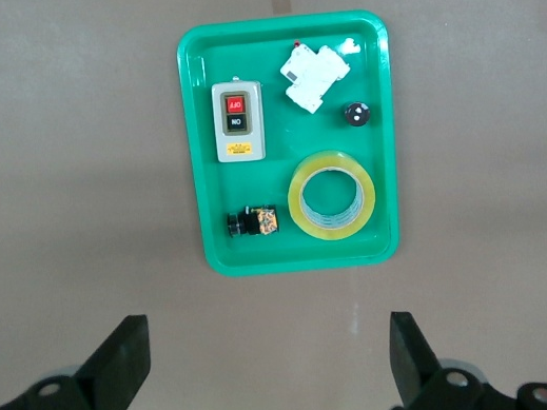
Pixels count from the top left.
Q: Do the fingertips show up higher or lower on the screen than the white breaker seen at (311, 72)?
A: lower
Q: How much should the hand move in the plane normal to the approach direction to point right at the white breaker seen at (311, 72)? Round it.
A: right by 3 centimeters, up by 15 centimeters
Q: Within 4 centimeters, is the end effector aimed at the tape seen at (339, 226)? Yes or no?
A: no
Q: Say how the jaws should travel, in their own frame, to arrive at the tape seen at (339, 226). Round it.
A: right by 7 centimeters, down by 5 centimeters, forward by 37 centimeters
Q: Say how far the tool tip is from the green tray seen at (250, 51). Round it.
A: 43 centimeters
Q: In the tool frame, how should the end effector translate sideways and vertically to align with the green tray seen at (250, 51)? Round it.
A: left by 5 centimeters, up by 18 centimeters
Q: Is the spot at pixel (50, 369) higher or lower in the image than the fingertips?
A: lower
